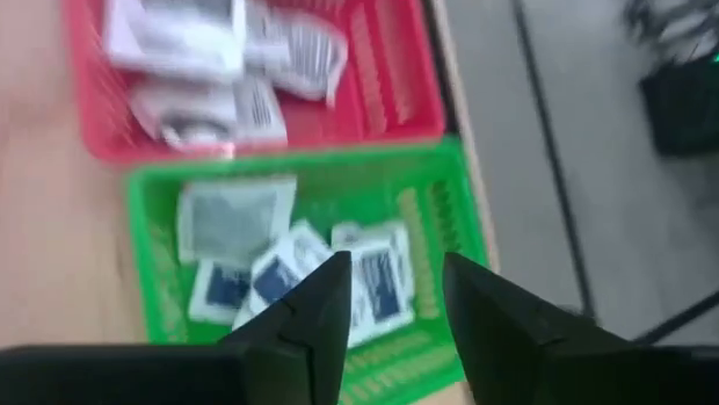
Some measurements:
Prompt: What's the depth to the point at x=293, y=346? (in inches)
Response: 2.2 in.

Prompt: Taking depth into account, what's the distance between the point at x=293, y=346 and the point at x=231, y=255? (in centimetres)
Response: 13.2 cm.

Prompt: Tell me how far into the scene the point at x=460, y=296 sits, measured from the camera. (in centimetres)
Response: 9.0 cm.

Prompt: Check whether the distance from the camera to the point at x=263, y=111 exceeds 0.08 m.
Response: Yes.

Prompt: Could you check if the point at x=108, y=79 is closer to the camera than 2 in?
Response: No.

